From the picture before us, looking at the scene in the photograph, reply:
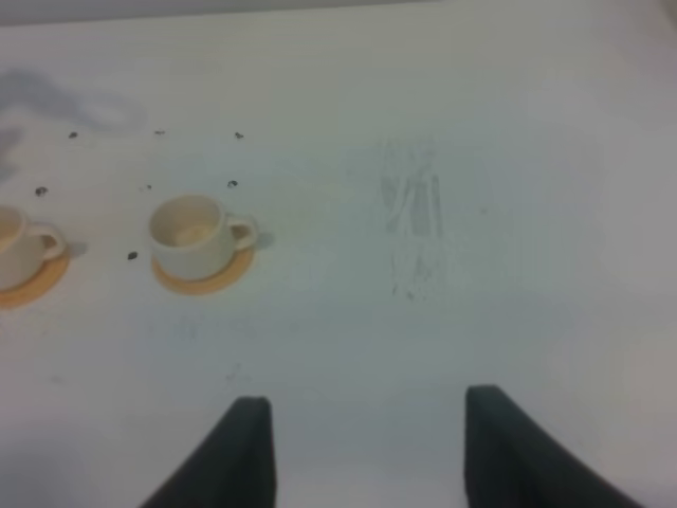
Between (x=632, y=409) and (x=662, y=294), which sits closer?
(x=632, y=409)

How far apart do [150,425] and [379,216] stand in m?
0.22

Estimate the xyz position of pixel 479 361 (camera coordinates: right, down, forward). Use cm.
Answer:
(8.7, 6.3, 38.9)

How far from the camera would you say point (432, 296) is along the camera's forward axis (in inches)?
16.75

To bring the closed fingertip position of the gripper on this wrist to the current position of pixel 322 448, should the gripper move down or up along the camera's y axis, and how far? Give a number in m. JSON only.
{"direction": "down", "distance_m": 0.076}

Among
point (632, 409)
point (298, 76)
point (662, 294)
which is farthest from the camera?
point (298, 76)

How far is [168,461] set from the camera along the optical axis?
365mm

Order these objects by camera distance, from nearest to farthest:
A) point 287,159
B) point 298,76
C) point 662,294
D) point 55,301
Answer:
point 662,294 → point 55,301 → point 287,159 → point 298,76

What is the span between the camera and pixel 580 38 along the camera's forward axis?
0.61 metres

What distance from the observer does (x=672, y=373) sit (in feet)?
1.23

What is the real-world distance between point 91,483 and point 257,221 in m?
0.21

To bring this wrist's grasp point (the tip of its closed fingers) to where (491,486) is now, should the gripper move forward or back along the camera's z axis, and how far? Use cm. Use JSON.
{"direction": "back", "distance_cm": 1.9}

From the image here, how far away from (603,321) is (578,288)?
2.8 centimetres

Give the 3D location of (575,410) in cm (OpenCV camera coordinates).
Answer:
(13.6, 8.6, 36.4)

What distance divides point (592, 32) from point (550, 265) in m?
0.30

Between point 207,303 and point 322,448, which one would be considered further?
point 207,303

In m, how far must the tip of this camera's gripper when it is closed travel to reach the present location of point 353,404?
0.26

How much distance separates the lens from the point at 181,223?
45.6 cm

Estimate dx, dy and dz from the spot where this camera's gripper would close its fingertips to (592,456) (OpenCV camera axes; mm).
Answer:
(133, 75, 225)

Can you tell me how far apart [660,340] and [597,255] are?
7.2 cm

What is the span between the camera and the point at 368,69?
23.93 inches

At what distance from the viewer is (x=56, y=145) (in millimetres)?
568

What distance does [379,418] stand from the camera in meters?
0.37

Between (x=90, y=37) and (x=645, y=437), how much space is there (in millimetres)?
640

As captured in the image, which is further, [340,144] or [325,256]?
[340,144]

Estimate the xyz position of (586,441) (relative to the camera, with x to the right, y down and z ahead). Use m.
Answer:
(0.136, 0.100, 0.351)

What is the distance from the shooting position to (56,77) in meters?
0.64
